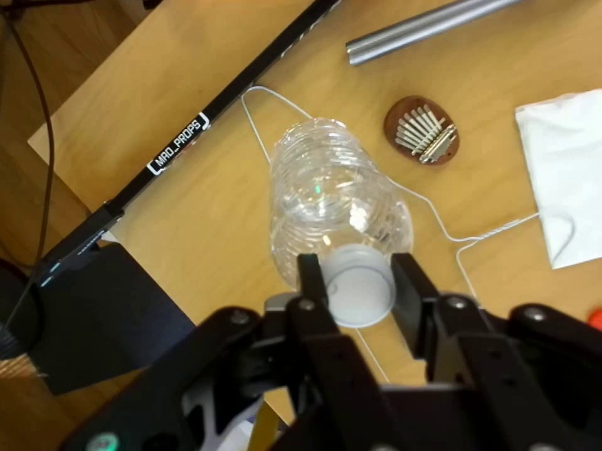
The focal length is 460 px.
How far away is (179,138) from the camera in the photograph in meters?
0.425

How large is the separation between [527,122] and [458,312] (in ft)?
1.160

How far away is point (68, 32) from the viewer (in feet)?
3.875

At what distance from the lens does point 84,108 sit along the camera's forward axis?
44.6 cm

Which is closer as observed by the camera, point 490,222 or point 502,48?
point 502,48

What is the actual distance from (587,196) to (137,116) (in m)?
0.431

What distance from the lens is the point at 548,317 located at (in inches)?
4.78

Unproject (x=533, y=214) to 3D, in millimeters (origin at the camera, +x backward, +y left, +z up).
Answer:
(-450, -220, 10)

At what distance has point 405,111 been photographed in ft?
1.345

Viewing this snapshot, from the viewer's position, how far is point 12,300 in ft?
4.541

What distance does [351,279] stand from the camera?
15.9cm

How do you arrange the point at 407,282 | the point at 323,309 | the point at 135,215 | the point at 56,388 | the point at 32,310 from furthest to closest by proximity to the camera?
1. the point at 56,388
2. the point at 32,310
3. the point at 135,215
4. the point at 407,282
5. the point at 323,309

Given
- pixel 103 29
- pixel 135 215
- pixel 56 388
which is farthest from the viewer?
pixel 56 388

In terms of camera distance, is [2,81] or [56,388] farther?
[56,388]

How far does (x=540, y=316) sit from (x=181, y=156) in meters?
0.389

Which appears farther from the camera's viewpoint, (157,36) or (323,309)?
(157,36)

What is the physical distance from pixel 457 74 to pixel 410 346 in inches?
13.30

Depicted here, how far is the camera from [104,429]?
8.1 centimetres

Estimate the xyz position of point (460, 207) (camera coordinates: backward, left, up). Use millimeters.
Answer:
(-452, -153, 18)

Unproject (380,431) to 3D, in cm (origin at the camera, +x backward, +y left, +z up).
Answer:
(-7.4, -1.3, -3.3)

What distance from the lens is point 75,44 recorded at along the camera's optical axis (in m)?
1.190

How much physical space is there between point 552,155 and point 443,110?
0.109 meters

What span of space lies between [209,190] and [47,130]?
174 mm
